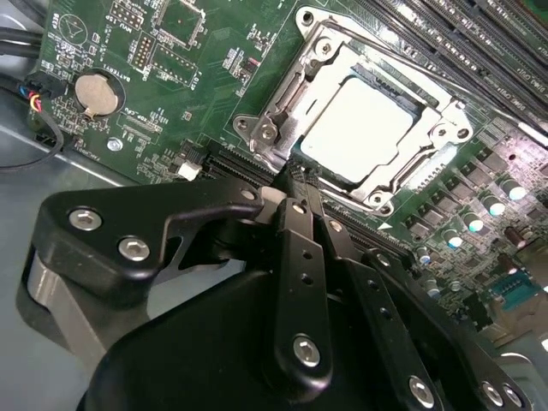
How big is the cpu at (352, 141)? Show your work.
Actual span ≈ 4.3 cm
Endpoints: (333, 170), (385, 95)
Span in pixels = √((385 - 333)² + (170 - 95)²) = 91 px
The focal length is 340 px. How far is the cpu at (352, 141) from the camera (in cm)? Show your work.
Depth = focal length · actual span / span in pixels = 340 · 4.3 / 91 = 16.1 cm
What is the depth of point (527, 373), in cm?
18.9
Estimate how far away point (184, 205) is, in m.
0.090
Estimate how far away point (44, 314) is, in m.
0.076
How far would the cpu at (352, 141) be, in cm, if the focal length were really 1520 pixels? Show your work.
Depth = focal length · actual span / span in pixels = 1520 · 4.3 / 91 = 71.8 cm
